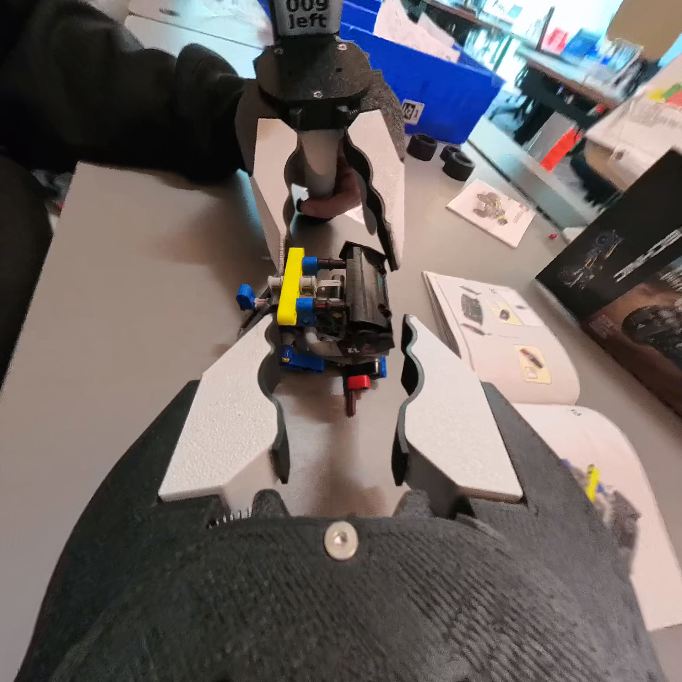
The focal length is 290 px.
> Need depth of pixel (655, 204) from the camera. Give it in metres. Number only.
0.232
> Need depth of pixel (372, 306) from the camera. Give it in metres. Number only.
0.138
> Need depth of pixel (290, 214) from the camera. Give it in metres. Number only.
0.175
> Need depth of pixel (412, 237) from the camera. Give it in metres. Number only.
0.316
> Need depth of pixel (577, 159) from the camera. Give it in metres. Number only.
1.926
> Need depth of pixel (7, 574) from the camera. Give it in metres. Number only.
0.108
